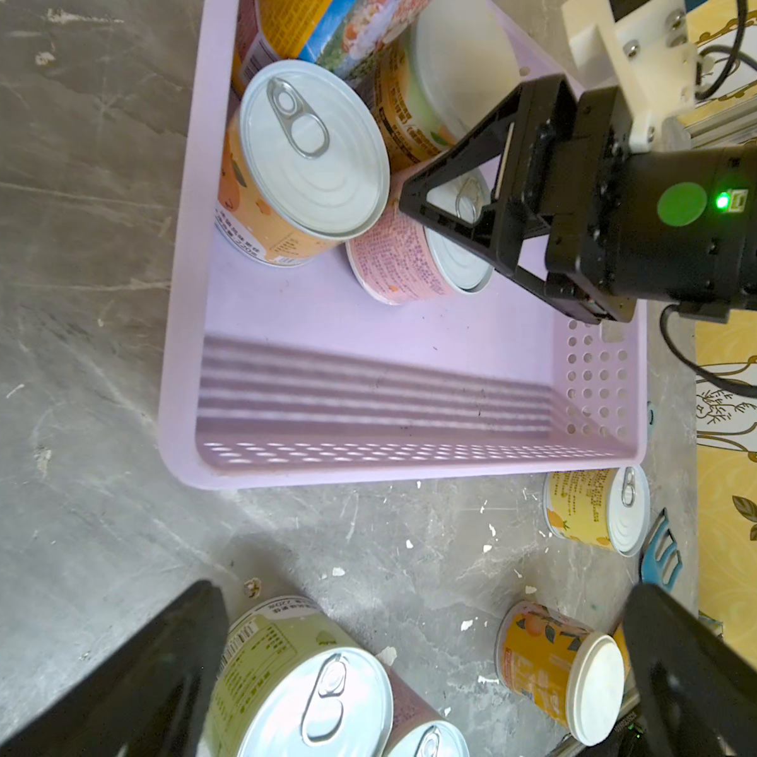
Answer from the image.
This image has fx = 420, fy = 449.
[request] If I'm looking through this camera, how far away is the peach-labelled can at (560, 663)? In metres, please. Round it.
[reply] Maybe 0.30 m.
[request] Between the green can at (303, 698) and the peach-labelled can at (560, 663), how far is it? In metres, please. Round it.
[reply] They're about 0.20 m apart.
[request] Find the distance between the green can at (303, 698) and the camera. In metres, please. Round it.
[reply] The green can at (303, 698) sits about 0.18 m away.
[request] How wide is the peach-labelled can at (560, 663) where the fingers would close on it? In metres, please. Round it.
[reply] About 0.06 m, judging by the image.
